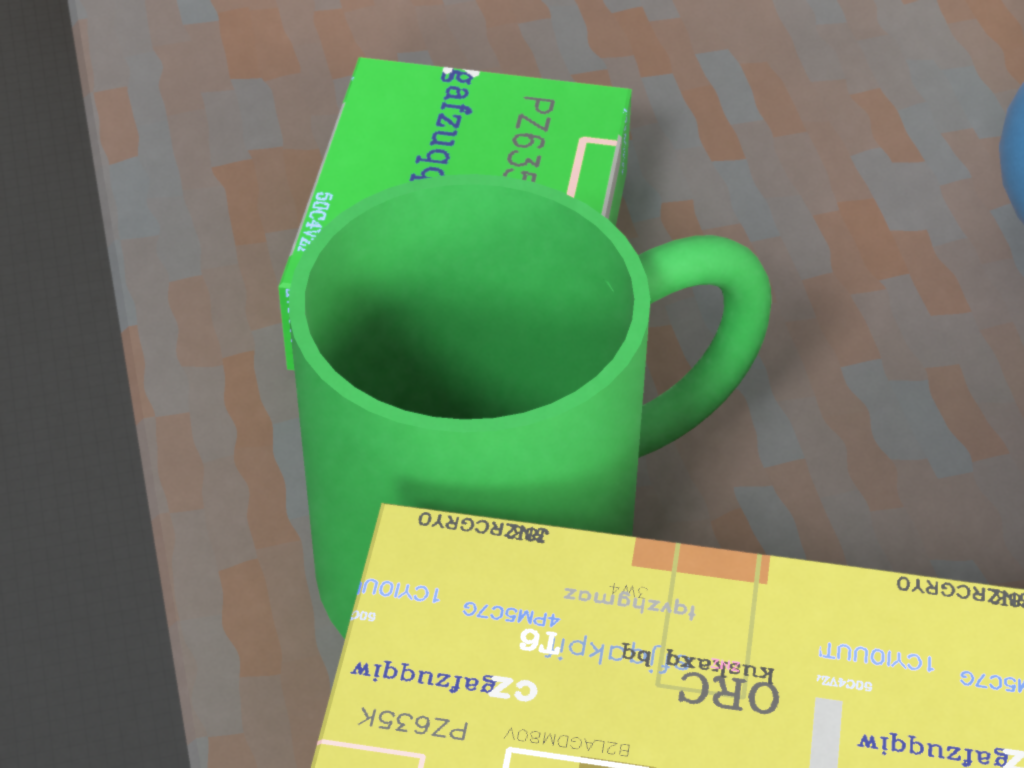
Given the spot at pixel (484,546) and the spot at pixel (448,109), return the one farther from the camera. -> spot at pixel (448,109)
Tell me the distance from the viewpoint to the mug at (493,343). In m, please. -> 0.455
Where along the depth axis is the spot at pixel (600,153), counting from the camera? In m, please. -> 0.506
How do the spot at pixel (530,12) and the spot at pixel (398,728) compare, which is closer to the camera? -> spot at pixel (398,728)
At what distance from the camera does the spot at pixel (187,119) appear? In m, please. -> 0.557
